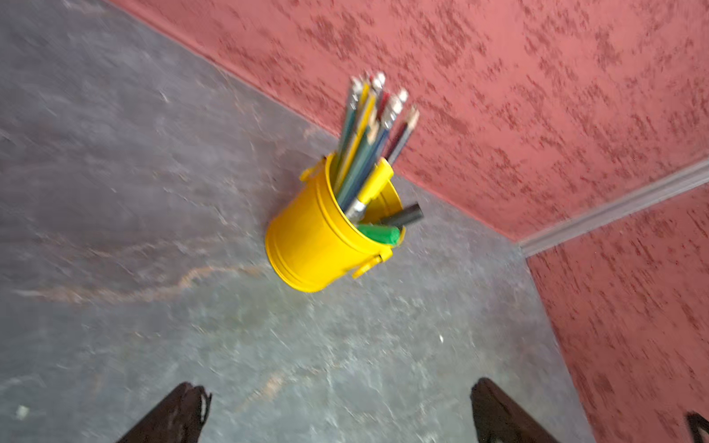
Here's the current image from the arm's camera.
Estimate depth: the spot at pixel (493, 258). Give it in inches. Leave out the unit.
27.3

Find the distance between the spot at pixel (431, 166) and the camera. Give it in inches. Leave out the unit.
23.6

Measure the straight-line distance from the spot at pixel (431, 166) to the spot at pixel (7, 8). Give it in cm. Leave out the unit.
58.0

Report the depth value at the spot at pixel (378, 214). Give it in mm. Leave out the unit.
313

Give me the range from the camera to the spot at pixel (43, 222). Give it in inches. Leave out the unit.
7.8

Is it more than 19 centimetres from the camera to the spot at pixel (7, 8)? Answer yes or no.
yes

